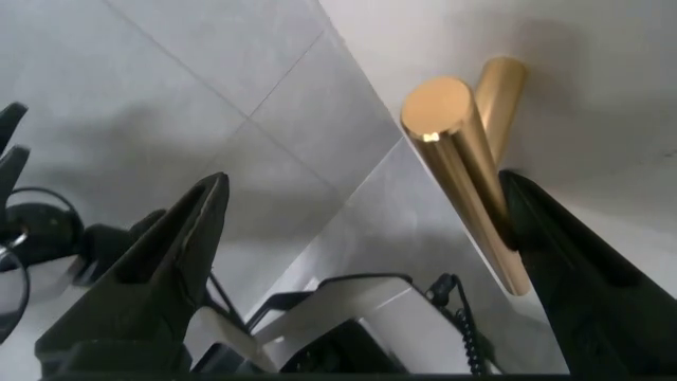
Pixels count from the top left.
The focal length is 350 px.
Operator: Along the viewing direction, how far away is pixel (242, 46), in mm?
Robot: 532
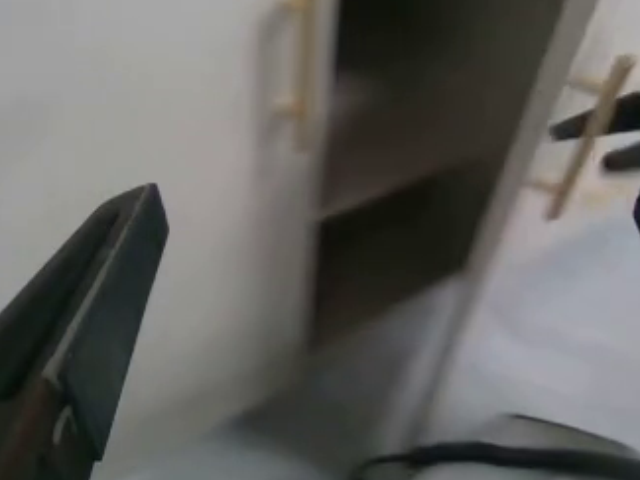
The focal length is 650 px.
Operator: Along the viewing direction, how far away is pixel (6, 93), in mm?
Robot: 356
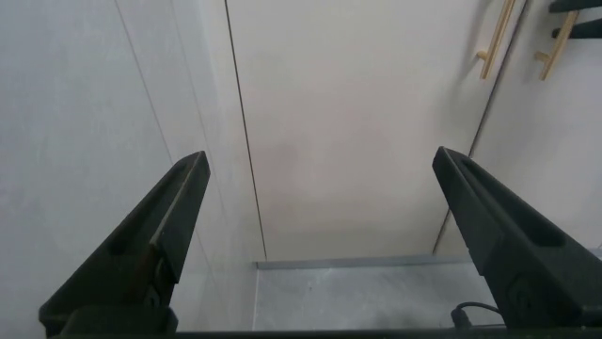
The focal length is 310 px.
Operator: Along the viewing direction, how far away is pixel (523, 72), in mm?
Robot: 451
